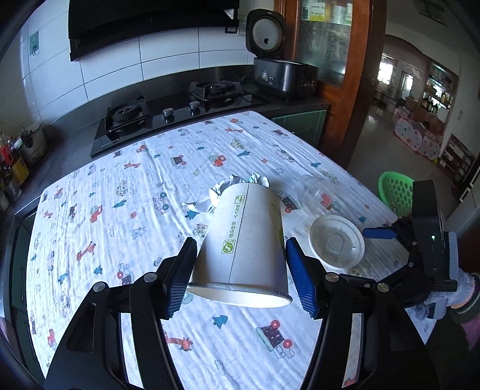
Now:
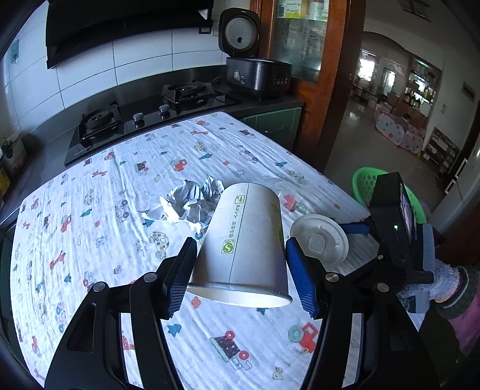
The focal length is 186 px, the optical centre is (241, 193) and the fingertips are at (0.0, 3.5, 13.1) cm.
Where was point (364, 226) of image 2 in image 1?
[393, 231]
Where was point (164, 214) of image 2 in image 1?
[211, 207]
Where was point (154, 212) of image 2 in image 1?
[202, 204]
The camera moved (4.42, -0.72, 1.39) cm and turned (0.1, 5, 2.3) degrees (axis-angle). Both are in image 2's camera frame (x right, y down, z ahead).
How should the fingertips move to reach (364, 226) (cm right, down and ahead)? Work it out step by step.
Same point in image 1: (393, 231)
Lens distortion: too large to triangulate
Depth ≈ 22.8 cm
Right of the camera ≈ 18.3 cm
Down from the camera ≈ 4.8 cm
From the fingertips = (right, down, depth) - fingertips = (18.3, 4.8, 22.8) - (0.0, 3.5, 13.1) = (18.3, 1.3, 9.7) cm
Would the fingertips close on that exact spot? no
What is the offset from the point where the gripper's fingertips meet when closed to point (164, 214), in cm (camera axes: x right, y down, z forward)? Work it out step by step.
Same point in image 1: (211, 207)
Lens distortion: too large to triangulate
Depth ≈ 24.3 cm
Right of the camera ≈ -10.9 cm
Down from the camera ≈ 3.0 cm
From the fingertips = (right, down, depth) - fingertips = (-10.9, 3.0, 24.3) - (0.0, 3.5, 13.1) = (-10.9, -0.5, 11.2) cm
Would the fingertips close on that exact spot? no
